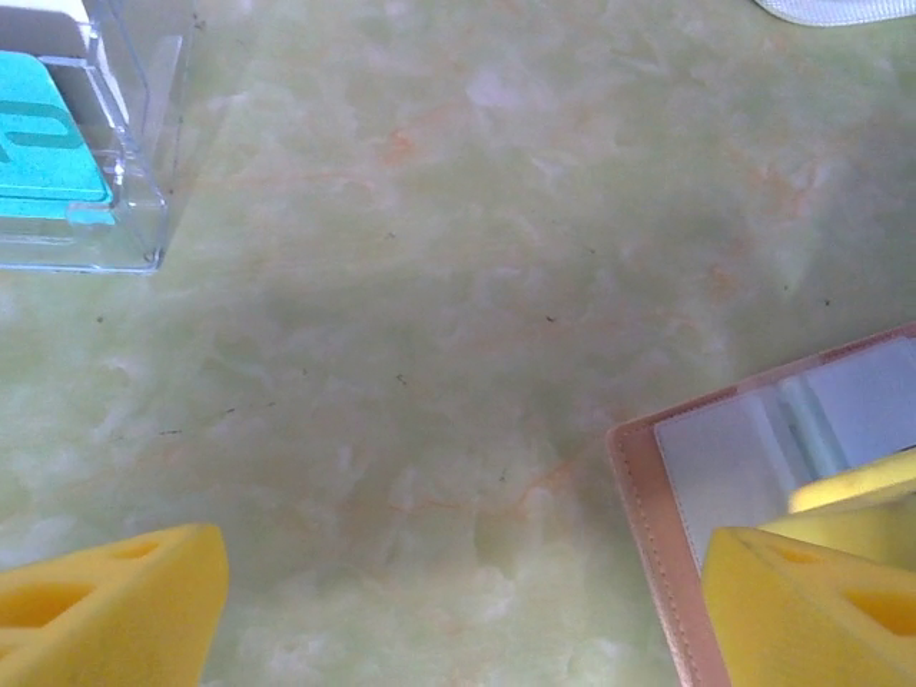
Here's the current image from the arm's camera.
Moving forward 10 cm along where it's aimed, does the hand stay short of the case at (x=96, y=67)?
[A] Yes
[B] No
B
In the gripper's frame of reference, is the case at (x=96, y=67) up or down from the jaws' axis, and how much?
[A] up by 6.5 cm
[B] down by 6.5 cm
A
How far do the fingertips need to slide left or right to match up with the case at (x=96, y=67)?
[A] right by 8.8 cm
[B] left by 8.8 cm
B
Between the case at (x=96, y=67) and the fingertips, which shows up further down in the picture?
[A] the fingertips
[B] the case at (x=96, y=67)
A
